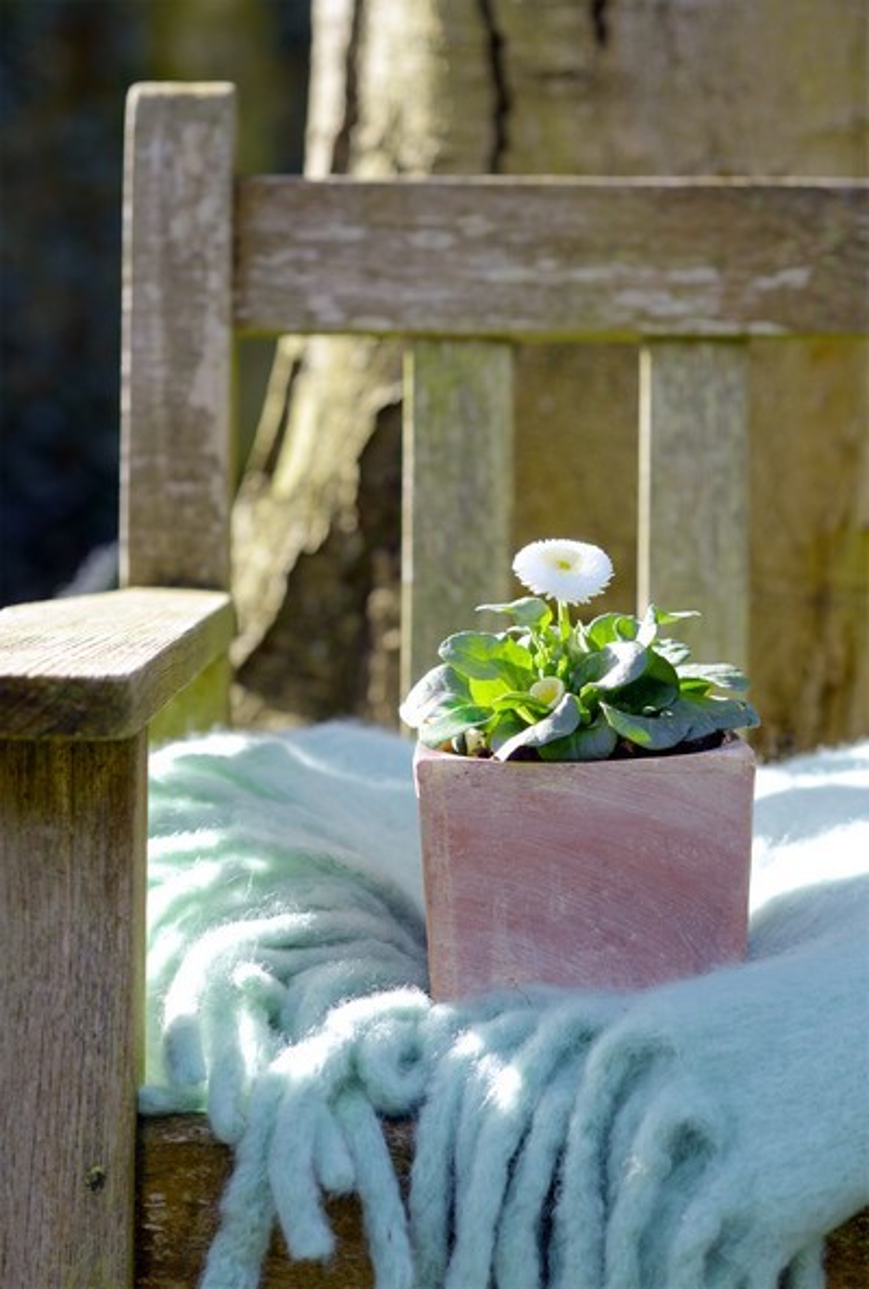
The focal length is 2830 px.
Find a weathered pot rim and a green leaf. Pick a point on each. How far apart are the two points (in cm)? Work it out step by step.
Weathered pot rim: at (622, 764), depth ≈ 106.8 cm
Green leaf: at (683, 720), depth ≈ 109.2 cm
Difference across the image ≈ 3.0 cm
Depth difference = 109.2 − 106.8 = 2.4 cm
Distance = √(difference across the image² + depth difference²) = √(3.0² + 2.4²) = 3.8 cm
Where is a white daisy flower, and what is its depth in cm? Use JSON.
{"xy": [563, 570], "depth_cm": 112.0}
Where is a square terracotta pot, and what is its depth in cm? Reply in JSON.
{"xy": [585, 870], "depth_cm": 107.6}
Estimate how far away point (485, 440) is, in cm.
160.0
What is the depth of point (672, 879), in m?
1.083
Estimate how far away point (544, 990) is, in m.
1.075
